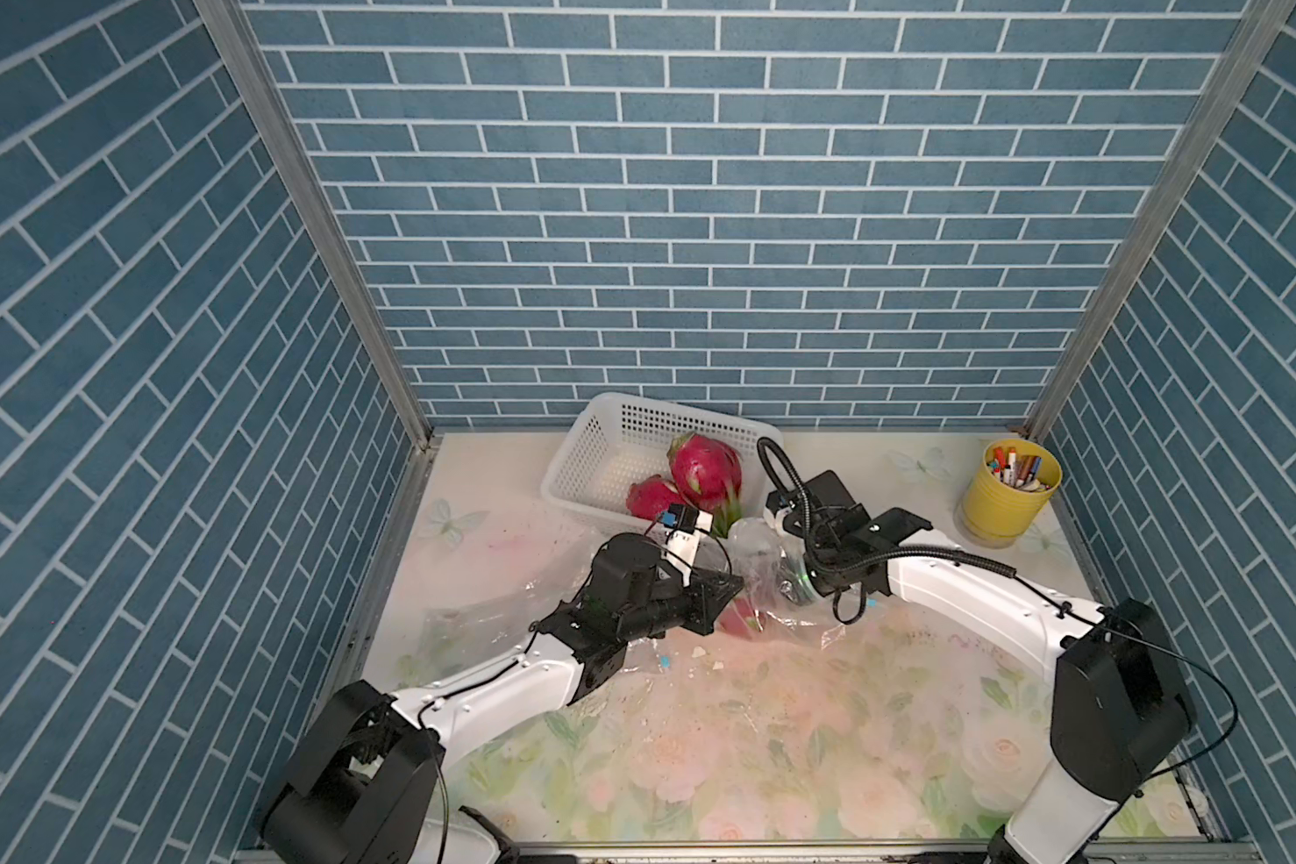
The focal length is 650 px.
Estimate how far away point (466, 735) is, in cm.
49.1
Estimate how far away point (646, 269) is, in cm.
100.8
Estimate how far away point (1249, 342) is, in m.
0.787
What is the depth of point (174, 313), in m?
0.683
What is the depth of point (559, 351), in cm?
112.9
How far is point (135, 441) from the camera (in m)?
0.636
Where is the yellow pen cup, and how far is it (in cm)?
(1012, 480), 102.8 cm
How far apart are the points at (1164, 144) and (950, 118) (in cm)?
30.3
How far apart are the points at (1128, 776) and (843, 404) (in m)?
0.847
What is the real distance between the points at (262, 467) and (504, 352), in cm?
42.4
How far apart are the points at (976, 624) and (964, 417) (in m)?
0.791
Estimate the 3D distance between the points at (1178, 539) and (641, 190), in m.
0.901
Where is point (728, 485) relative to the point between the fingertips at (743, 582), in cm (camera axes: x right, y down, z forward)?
-1.3, -12.5, 17.3
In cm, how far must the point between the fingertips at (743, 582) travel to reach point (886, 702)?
28.3
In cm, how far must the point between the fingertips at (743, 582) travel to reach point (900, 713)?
30.1
